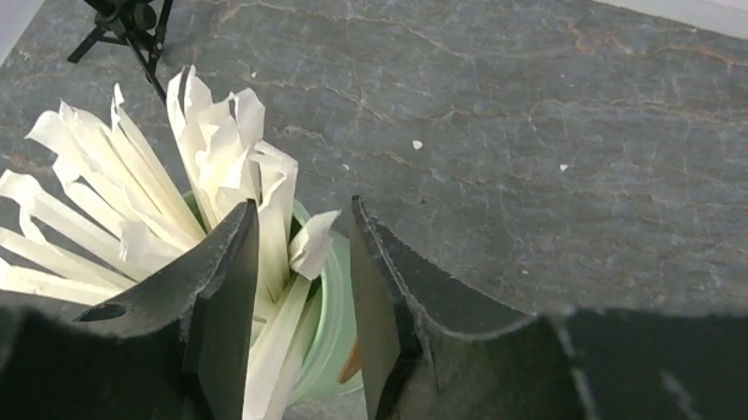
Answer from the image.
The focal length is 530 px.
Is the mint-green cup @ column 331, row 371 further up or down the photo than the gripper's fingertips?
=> In the photo, the mint-green cup @ column 331, row 371 appears further down.
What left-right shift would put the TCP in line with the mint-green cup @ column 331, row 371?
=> Around 0.5 in to the right.
